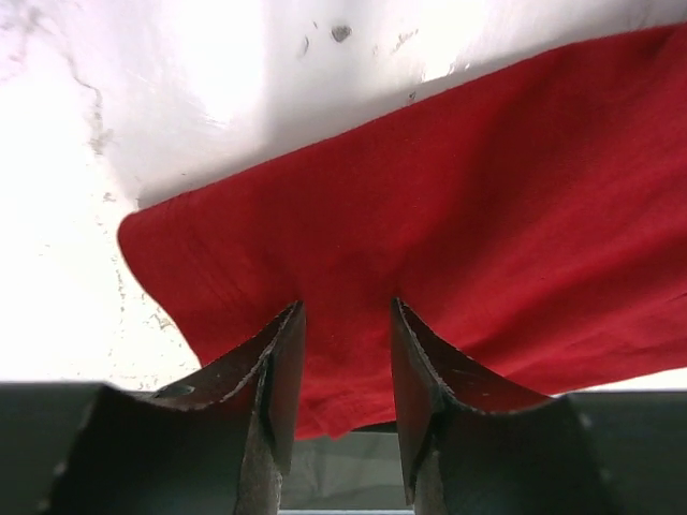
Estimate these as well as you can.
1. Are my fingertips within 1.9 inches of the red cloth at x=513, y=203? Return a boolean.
False
